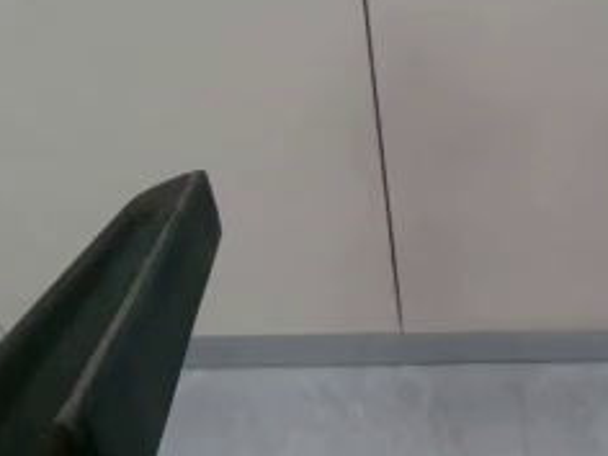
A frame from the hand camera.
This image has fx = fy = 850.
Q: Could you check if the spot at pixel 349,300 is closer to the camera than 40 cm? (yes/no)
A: no
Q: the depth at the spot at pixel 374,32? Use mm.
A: about 643 mm
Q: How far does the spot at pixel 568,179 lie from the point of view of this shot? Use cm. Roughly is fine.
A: about 71 cm
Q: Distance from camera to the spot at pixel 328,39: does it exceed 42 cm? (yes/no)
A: yes
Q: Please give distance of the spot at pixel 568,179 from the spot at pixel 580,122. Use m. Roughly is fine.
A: about 0.06 m
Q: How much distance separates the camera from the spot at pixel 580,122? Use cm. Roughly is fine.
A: about 67 cm
